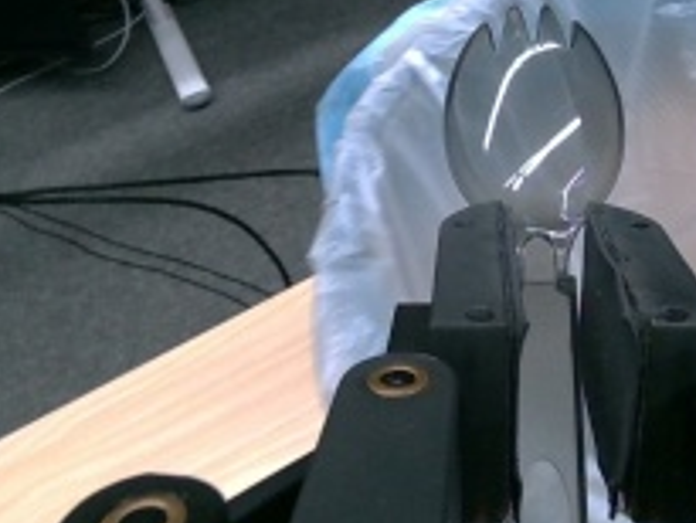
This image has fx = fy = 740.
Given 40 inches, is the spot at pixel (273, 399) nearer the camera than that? Yes.
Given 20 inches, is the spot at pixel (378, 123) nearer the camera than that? Yes.
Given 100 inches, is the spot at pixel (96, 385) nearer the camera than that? Yes.
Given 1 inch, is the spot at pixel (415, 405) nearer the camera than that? No.
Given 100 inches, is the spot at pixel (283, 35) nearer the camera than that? Yes.
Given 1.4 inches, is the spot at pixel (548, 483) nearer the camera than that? No.
